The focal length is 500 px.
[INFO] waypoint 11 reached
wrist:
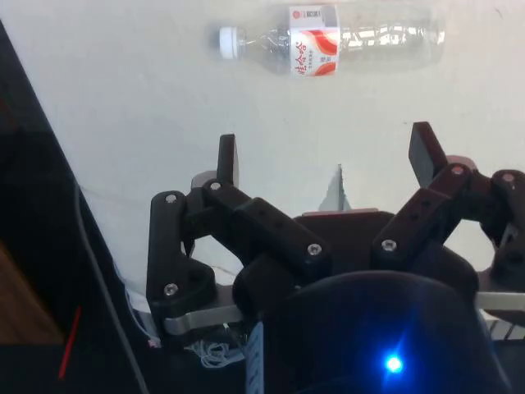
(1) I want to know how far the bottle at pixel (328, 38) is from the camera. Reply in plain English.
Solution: Roughly 49.2cm.
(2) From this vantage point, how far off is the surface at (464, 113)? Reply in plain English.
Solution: 62.6cm from the camera.
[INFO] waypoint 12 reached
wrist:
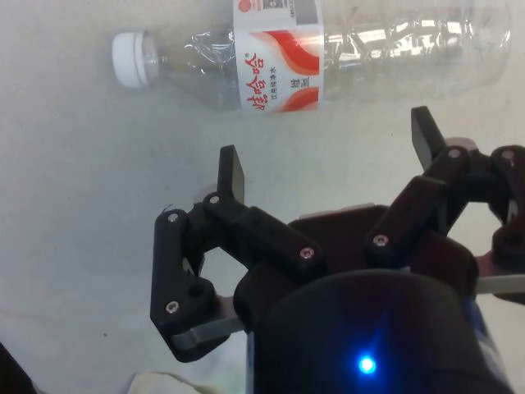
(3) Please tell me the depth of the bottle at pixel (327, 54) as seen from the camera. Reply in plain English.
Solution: Roughly 27.3cm.
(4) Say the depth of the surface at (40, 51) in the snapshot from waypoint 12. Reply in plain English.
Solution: Around 33.2cm.
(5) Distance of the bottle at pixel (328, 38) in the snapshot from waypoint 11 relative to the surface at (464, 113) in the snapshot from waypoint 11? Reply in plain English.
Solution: About 23.5cm.
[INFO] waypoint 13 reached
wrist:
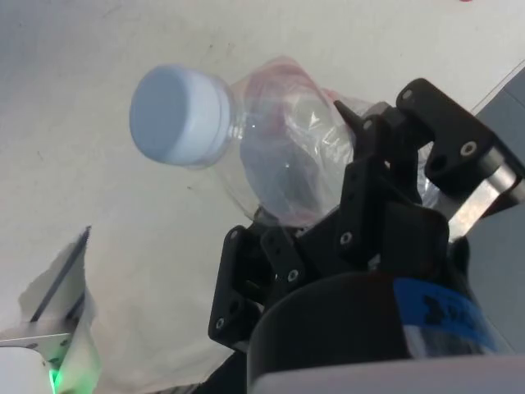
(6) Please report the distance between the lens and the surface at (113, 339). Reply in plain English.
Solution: It's about 67.2cm away.
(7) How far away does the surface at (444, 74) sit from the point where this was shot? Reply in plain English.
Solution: I'd say 56.3cm.
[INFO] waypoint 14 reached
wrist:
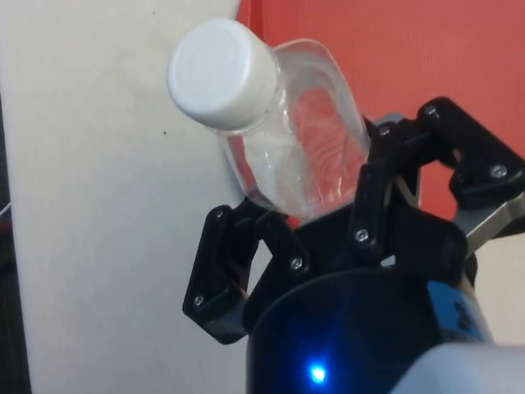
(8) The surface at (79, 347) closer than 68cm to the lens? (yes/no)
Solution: yes
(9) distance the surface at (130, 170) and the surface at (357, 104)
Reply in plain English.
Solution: About 23.9cm apart.
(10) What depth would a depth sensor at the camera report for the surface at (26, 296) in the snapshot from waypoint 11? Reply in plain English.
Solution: It's roughly 116.0cm from the lens.
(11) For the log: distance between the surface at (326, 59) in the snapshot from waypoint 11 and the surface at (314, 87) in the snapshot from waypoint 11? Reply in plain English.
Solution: About 9.7cm.
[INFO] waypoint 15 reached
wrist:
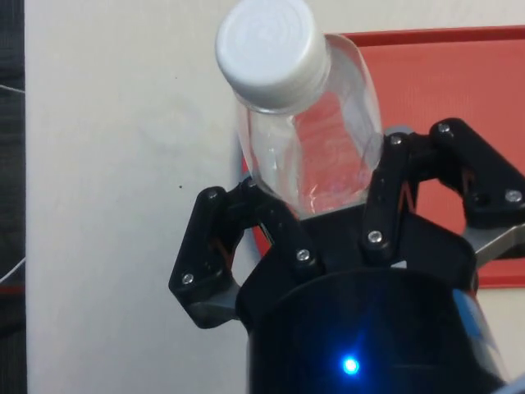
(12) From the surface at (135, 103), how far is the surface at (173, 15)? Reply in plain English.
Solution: Estimated: 10.1cm.
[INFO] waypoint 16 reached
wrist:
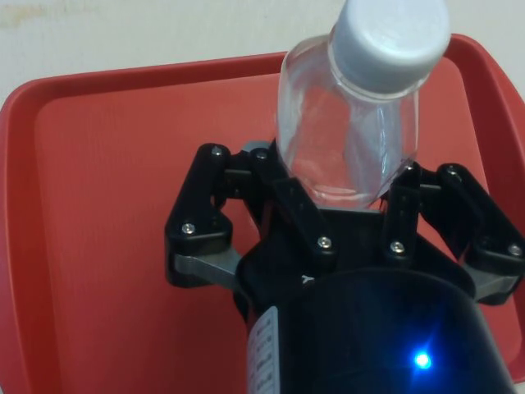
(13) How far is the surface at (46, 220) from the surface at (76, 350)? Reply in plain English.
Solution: Looks like 8.8cm.
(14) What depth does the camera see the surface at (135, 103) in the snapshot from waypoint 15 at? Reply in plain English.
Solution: Roughly 53.0cm.
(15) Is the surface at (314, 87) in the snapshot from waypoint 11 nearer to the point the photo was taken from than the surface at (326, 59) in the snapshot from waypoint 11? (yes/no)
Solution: no
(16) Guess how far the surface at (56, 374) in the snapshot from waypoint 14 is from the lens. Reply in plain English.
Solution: I'd say 54.2cm.
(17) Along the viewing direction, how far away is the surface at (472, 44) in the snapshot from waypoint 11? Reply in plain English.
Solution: It's about 55.9cm away.
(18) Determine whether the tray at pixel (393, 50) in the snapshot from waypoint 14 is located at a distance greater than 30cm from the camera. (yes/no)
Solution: yes
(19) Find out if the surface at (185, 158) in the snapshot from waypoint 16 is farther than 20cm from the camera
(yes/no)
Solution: yes
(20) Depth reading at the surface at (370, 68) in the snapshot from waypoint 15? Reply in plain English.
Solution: I'd estimate 51.9cm.
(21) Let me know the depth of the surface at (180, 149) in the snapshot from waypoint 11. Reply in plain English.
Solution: The depth is 67.3cm.
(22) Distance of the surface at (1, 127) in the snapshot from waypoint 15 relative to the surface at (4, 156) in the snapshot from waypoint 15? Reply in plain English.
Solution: ~8.2cm
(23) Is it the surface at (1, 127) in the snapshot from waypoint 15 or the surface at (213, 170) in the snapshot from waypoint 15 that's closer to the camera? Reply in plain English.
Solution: The surface at (213, 170) in the snapshot from waypoint 15 is closest.
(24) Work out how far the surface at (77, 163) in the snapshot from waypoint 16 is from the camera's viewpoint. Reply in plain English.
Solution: It's roughly 34.7cm from the lens.
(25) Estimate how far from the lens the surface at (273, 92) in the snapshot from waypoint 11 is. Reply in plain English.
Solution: It's roughly 60.8cm from the lens.
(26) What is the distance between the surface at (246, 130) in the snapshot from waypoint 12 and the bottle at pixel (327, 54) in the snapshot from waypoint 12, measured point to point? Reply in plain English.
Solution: It's about 11.8cm.
